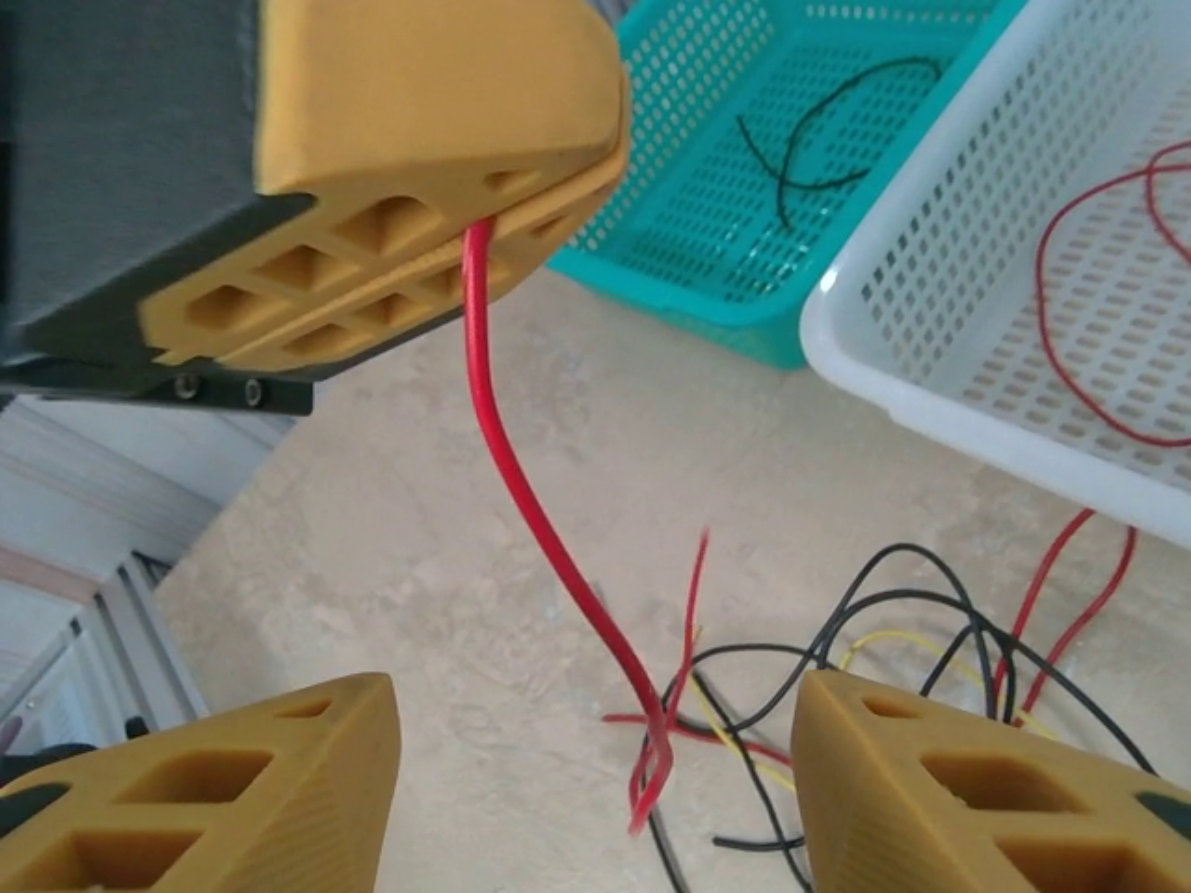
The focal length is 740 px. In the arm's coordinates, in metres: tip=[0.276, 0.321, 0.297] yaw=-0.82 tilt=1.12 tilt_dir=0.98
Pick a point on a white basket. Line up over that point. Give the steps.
White basket: pixel (920, 320)
Going straight down, the gripper lands at: (882, 870)
Offset right in the image ≈ 0.073 m
Offset up in the image ≈ 0.230 m
Image right, in the arm's axes = (cos(yaw), sin(yaw)) = (cos(-0.82), sin(-0.82)) = (0.682, -0.731)
Image up, in the arm's axes = (-sin(yaw), cos(yaw)) = (0.731, 0.682)
Move = offset right · image right + offset up · image up = 0.073 · (0.682, -0.731) + 0.230 · (0.731, 0.682) = (0.218, 0.103) m
Goal = tip + move = (0.276, 0.321) + (0.218, 0.103) = (0.494, 0.424) m
Length of the move = √(0.218² + 0.103²) = 0.241 m
Lined up already (within 0.02 m)? 0.241 ≥ 0.02, so no
